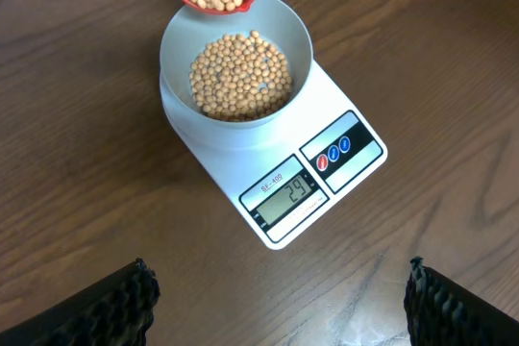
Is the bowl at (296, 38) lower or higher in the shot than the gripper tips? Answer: Higher
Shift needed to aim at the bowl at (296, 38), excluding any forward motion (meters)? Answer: Right: 0.010 meters, up: 0.058 meters
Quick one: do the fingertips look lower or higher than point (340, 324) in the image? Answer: Higher
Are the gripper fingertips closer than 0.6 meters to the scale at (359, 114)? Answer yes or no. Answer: Yes
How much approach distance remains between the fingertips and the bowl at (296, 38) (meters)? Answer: 0.216 meters
